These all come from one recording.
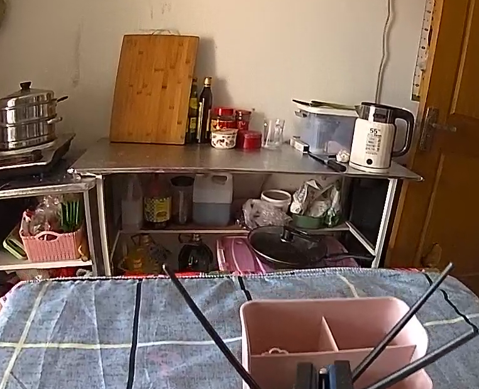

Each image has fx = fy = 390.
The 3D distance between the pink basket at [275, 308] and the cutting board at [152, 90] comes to 1.32 m.
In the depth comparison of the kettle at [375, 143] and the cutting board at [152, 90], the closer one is the kettle.
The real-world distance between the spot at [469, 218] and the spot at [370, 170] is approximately 0.68 m.
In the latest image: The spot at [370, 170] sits 1.26 m from the camera.
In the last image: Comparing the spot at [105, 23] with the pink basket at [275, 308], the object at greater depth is the spot at [105, 23].
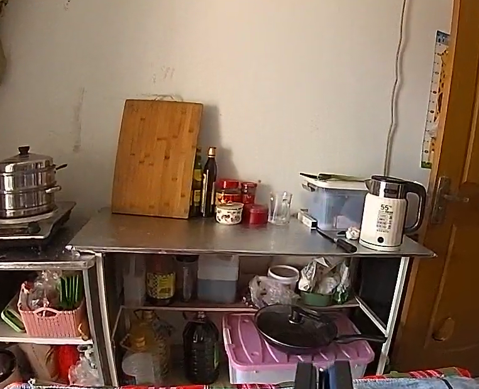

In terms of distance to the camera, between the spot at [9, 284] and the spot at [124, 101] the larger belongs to the spot at [124, 101].
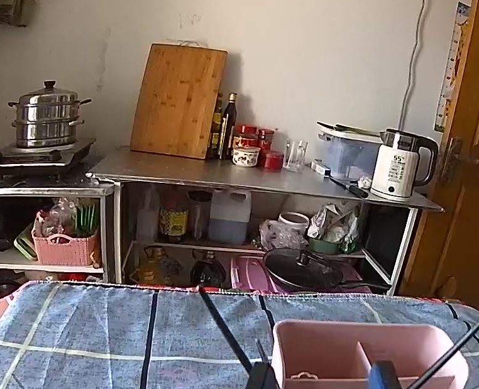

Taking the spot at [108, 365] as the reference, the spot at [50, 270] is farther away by 0.77 m.
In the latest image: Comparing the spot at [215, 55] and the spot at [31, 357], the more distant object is the spot at [215, 55].
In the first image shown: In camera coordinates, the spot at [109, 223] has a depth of 1.29 m.
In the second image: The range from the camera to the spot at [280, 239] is 1.28 m.
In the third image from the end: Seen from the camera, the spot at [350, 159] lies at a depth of 1.35 m.
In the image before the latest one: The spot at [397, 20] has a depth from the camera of 1.52 m.
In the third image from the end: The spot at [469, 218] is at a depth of 1.54 m.
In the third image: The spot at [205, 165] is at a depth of 1.39 m.
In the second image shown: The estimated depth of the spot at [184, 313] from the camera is 1.51 m.
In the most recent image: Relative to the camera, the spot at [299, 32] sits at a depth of 1.50 m.
